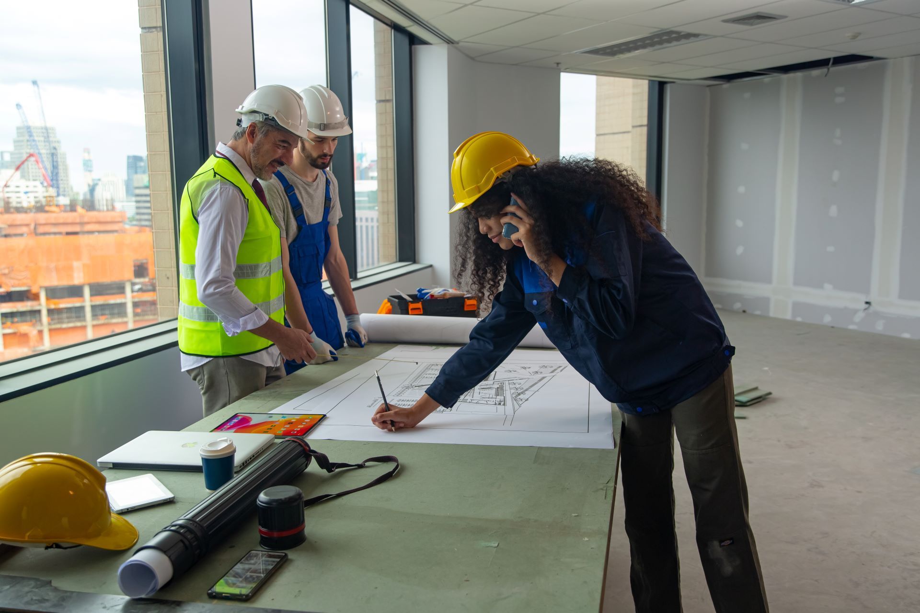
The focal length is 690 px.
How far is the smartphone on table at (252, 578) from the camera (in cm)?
98.8
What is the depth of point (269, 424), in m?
1.651
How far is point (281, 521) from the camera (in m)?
1.063
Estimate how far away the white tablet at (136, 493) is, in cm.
124.8
